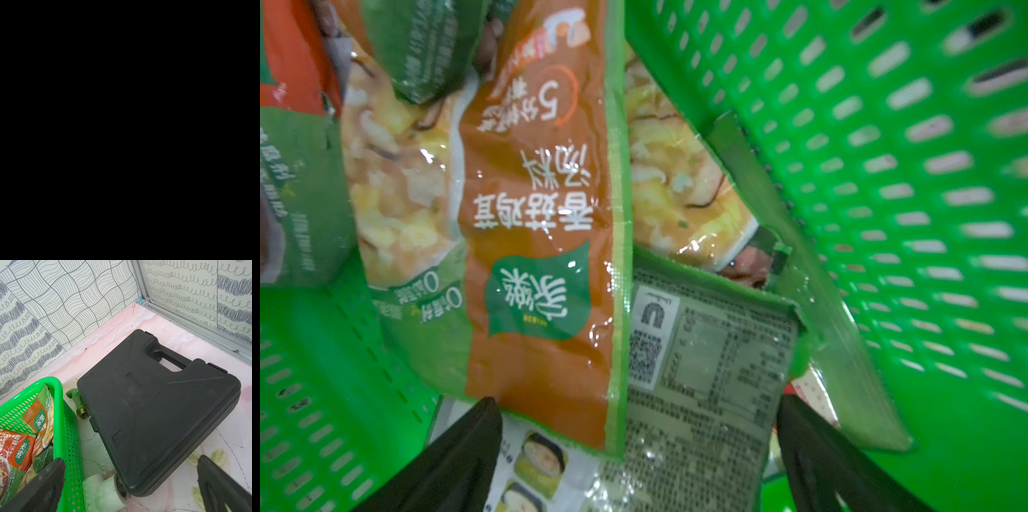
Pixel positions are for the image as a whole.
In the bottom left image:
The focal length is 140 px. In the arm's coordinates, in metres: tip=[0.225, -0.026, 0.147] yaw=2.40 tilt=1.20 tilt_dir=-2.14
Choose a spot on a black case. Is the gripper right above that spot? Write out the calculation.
Black case: at (158, 401)
Going straight down, the gripper lands at: (169, 488)
Offset right in the picture ≈ 0.013 m (measured parallel to the ground, though from here the point appears left of the landing spot)
Offset up in the picture ≈ 0.086 m
Picture right, in the arm's axes = (cos(yaw), sin(yaw)) = (cos(2.40), sin(2.40)) = (-0.737, 0.675)
Picture up, in the arm's axes = (-sin(yaw), cos(yaw)) = (-0.675, -0.737)
Move = offset right · picture right + offset up · picture up = 0.013 · (-0.737, 0.675) + 0.086 · (-0.675, -0.737) = (-0.068, -0.055) m
New position = tip + move = (0.225, -0.026) + (-0.068, -0.055) = (0.157, -0.081) m
Distance to move = √((-0.068)² + (-0.055)²) = 0.087 m
Lined up (within 0.02 m)? 0.087 ≥ 0.02, so no
